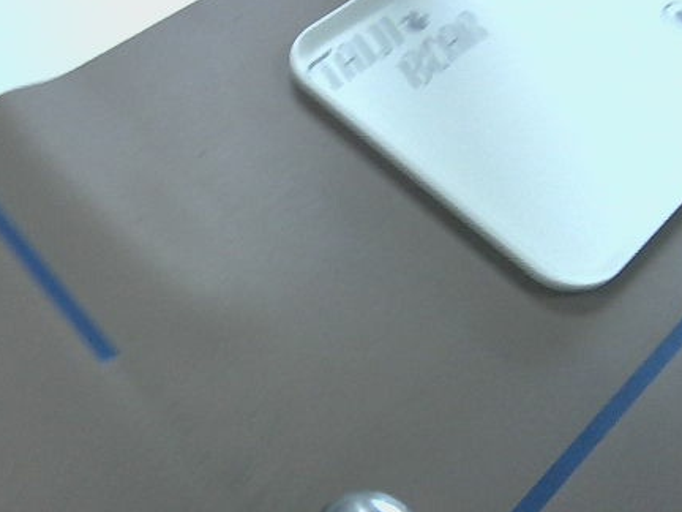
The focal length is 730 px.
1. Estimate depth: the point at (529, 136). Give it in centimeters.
Roughly 48.9 cm.
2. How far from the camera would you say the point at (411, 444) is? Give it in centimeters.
The camera is 37.3 cm from the point at (411, 444).
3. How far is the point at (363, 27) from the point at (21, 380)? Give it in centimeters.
They're about 33.0 cm apart.
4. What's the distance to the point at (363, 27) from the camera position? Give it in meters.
About 0.530 m.
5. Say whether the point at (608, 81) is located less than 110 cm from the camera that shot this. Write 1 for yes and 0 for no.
1
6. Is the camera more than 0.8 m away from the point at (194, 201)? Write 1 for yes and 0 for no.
0
